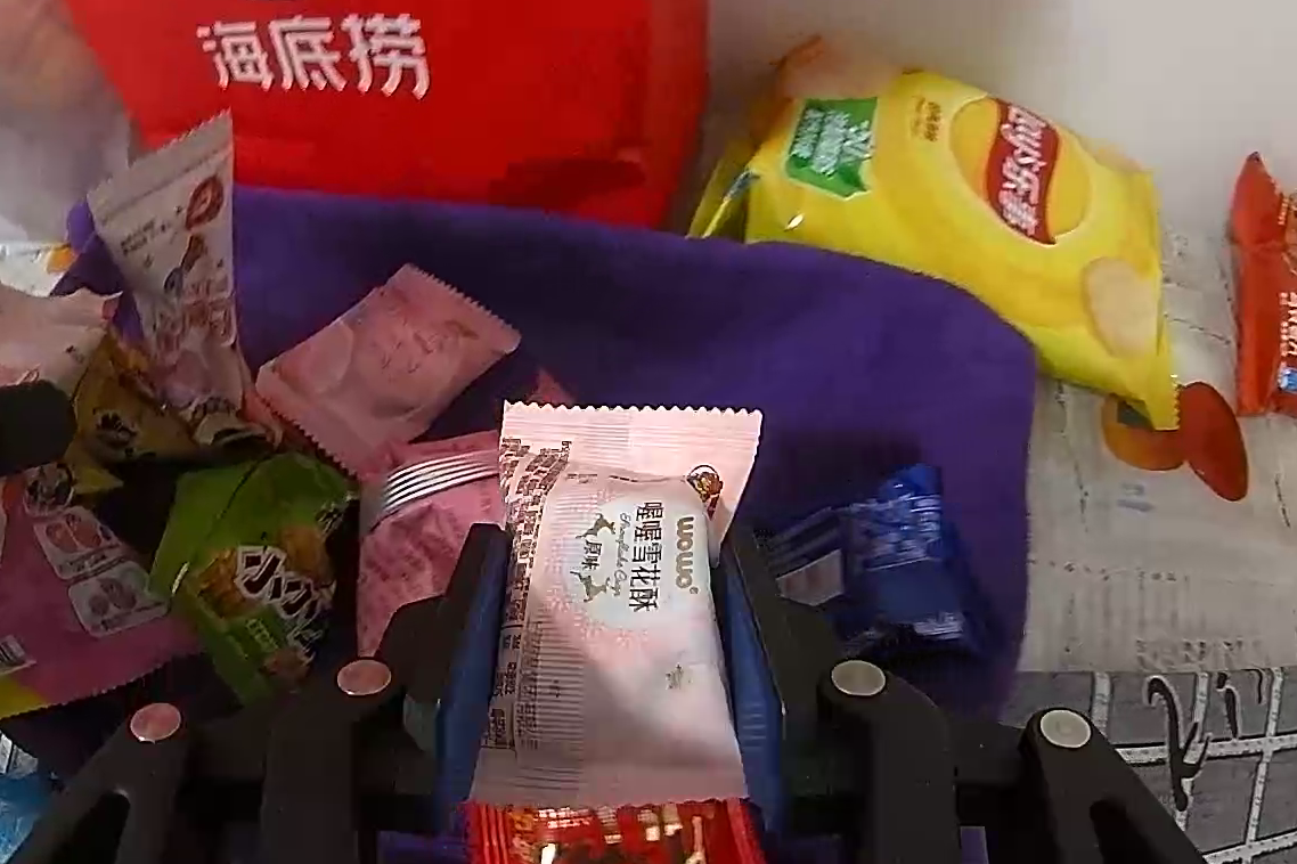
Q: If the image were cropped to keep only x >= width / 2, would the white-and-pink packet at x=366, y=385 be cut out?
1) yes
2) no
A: 1)
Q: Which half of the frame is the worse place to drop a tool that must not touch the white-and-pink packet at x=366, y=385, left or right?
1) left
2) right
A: 1)
